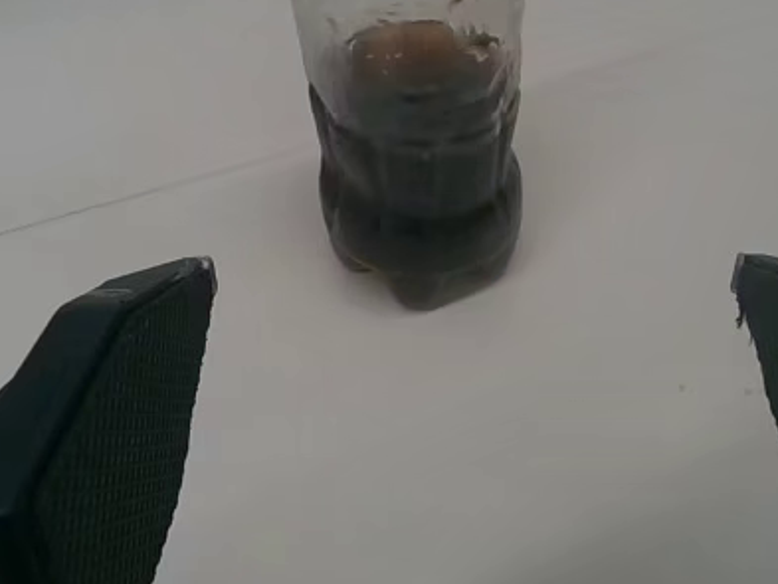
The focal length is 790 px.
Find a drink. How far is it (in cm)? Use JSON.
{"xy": [418, 167], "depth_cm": 21.1}
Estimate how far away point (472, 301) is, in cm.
23.8
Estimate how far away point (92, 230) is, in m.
0.270
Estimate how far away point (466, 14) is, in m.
0.190
